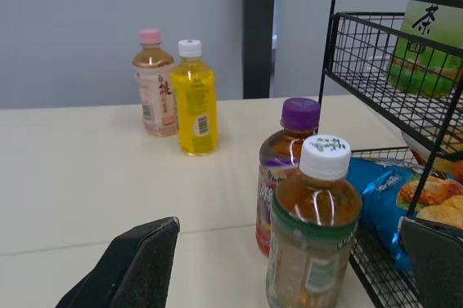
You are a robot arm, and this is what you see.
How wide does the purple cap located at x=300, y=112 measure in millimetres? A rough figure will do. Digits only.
28
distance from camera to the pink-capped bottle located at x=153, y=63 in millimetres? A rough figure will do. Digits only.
461
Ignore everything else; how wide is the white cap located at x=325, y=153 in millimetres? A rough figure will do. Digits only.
29
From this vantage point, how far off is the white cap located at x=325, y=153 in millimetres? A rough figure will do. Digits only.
188
